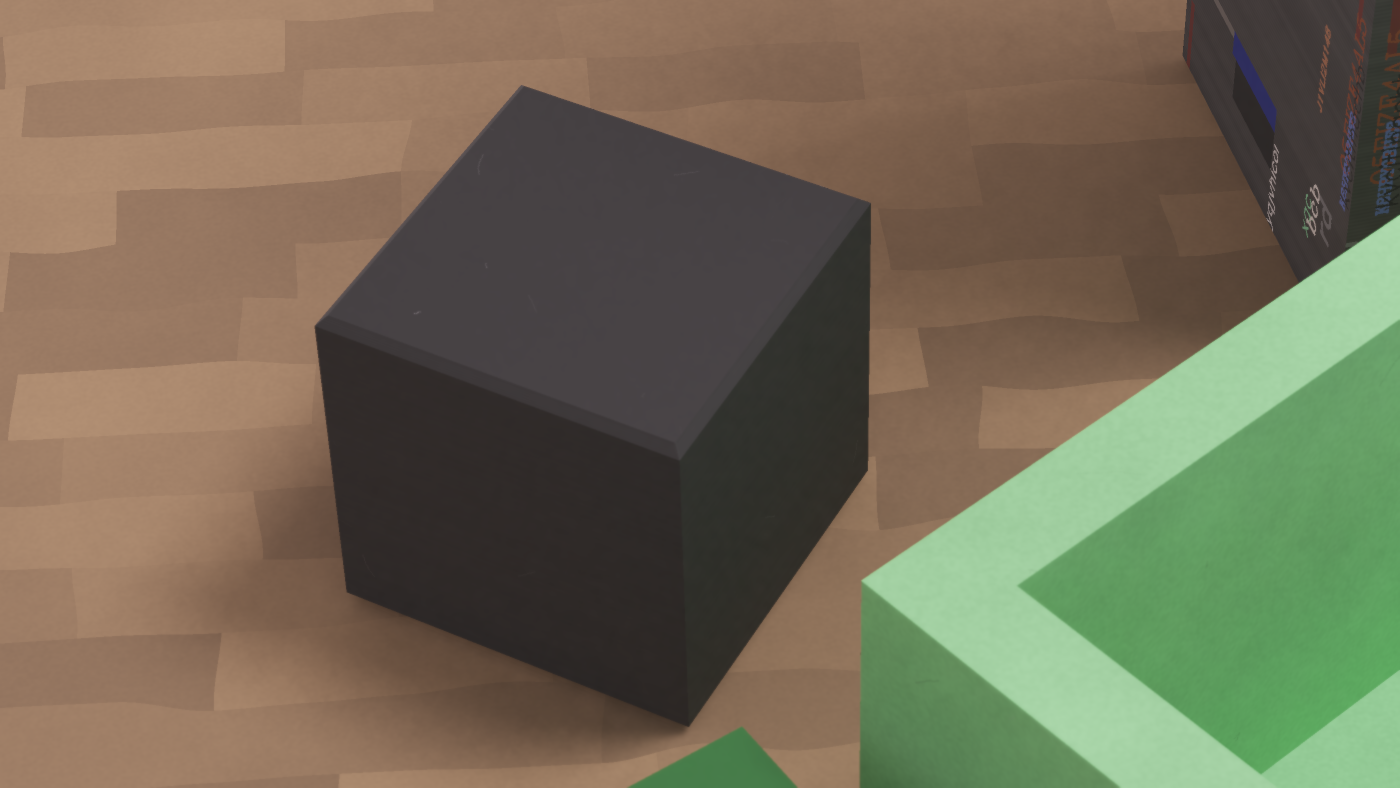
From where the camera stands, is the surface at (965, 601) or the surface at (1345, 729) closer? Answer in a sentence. Comparing the surface at (965, 601) and the surface at (1345, 729), the smaller distance from the camera belongs to the surface at (965, 601).
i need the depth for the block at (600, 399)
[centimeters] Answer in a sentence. Seen from the camera, the block at (600, 399) lies at a depth of 51.6 centimeters.
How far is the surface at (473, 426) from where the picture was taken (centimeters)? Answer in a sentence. From the viewpoint of this photo, the surface at (473, 426) is 52.6 centimeters away.
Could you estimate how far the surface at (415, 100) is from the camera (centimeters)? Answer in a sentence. The surface at (415, 100) lies at roughly 64.1 centimeters from the camera.
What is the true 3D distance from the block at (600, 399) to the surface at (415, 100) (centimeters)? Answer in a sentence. The 3D distance between the block at (600, 399) and the surface at (415, 100) comes to 13.7 centimeters.
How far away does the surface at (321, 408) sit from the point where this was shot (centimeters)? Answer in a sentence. Seen from the camera, the surface at (321, 408) lies at a depth of 59.2 centimeters.
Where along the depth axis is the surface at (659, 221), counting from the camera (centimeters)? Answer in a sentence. As far as I can tell, the surface at (659, 221) is 54.0 centimeters from the camera.
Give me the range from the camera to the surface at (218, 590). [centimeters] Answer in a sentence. The distance between the lens and the surface at (218, 590) is 56.7 centimeters.
